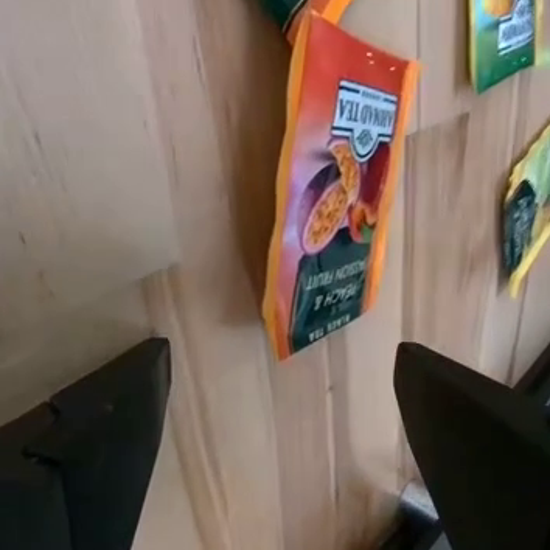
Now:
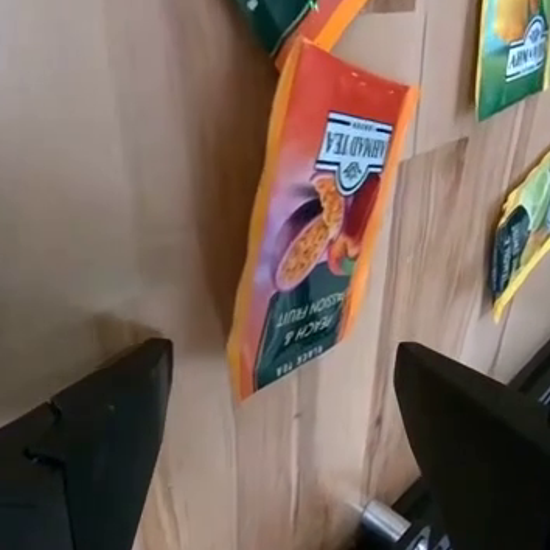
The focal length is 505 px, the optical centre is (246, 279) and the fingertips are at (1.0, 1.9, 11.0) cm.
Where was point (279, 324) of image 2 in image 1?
[308, 287]
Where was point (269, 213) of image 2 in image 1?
[292, 178]
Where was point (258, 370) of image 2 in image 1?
[292, 333]
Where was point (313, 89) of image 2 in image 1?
[323, 59]
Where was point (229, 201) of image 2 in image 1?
[254, 171]
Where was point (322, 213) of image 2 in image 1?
[340, 178]
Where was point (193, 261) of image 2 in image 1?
[225, 227]
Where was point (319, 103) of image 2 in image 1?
[330, 72]
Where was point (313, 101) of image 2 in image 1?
[324, 71]
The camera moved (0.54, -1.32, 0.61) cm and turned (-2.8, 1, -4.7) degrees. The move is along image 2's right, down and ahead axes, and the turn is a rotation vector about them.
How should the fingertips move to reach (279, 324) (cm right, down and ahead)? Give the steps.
Match in image 1: (308, 287)
Lens distortion: small
Corrected for the turn = (308, 287) rotated by (2.8, -1, 4.7) degrees = (299, 267)
Disparity in y = 267 - 324 = -57 px
Pixels from centre = 267 - 279 = -12 px
Depth = (focal length * move down - pixels from centre * move ahead) / disparity = (505 * (-1.32) - (-12) * 0.61) / (-57) = (-666.6 - (-7.32)) / (-57) = -659.28 / (-57) = 11.6 cm
Right of the camera = (x - centre x) * depth / focal length = (279 - 246) * 11.6 / 505 = 0.8 cm
Down from the camera = (y - centre y) * depth / focal length = (324 - 279) * 11.6 / 505 = 1.0 cm
Offset = (right, down, depth) - fingertips = (0.8, 1.0, 11.6) - (1.0, 1.9, 11.0) = (-0.2, -0.9, 0.6) cm
Between the fingers? maybe
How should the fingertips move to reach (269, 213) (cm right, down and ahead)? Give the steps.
Match in image 1: (292, 178)
Lens distortion: small
Corrected for the turn = (292, 178) rotated by (2.8, -1, 4.7) degrees = (293, 156)
Disparity in y = 156 - 213 = -57 px
Pixels from centre = 156 - 279 = -123 px
Depth = (focal length * move down - pixels from centre * move ahead) / disparity = (505 * (-1.32) - (-123) * 0.61) / (-57) = (-666.6 - (-75.03)) / (-57) = -591.57 / (-57) = 10.4 cm
Right of the camera = (x - centre x) * depth / focal length = (269 - 246) * 10.4 / 505 = 0.5 cm
Down from the camera = (y - centre y) * depth / focal length = (213 - 279) * 10.4 / 505 = -1.4 cm
Offset = (right, down, depth) - fingertips = (0.5, -1.4, 10.4) - (1.0, 1.9, 11.0) = (-0.5, -3.3, -0.6) cm
Between the fingers? no
